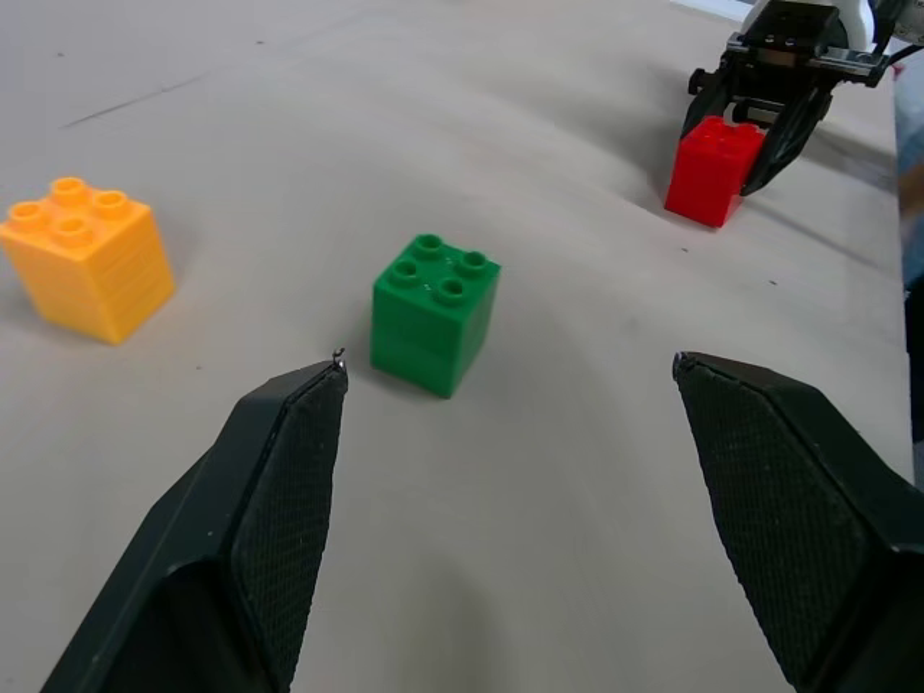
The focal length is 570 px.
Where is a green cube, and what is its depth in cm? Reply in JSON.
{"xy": [435, 295], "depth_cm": 16.9}
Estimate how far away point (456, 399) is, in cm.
19.2
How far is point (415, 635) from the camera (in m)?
0.133
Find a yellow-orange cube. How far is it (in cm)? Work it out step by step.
Location: (84, 251)
Edges: (52, 184), (132, 330)
Size in pixels = √((132 - 52)² + (330 - 184)²) = 166 px
Real size ≈ 4.9 cm
Depth = focal length × real size / size in pixels = 570 × 4.9 / 166 = 16.8 cm
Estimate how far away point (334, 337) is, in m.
0.203
